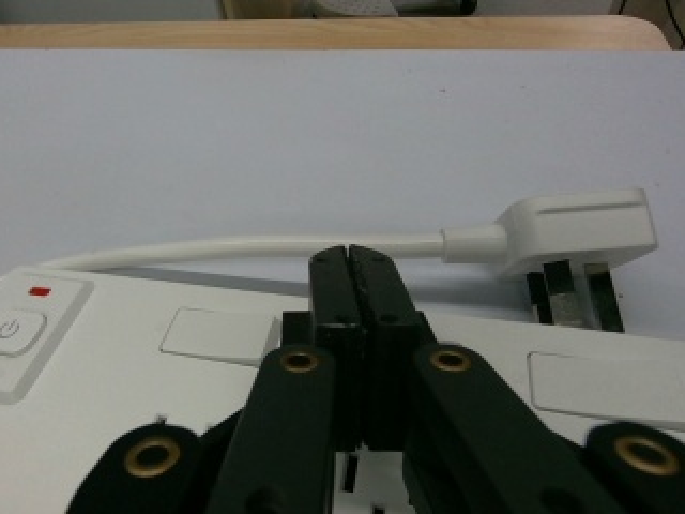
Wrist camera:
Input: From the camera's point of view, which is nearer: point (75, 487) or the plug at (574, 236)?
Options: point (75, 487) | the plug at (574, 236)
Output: point (75, 487)
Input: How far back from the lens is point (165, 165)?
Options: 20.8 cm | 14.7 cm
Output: 20.8 cm
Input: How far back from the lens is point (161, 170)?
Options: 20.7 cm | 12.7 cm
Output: 20.7 cm
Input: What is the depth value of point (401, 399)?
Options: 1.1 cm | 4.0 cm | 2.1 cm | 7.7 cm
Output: 7.7 cm
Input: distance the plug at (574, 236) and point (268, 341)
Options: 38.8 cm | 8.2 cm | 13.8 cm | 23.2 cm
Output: 8.2 cm
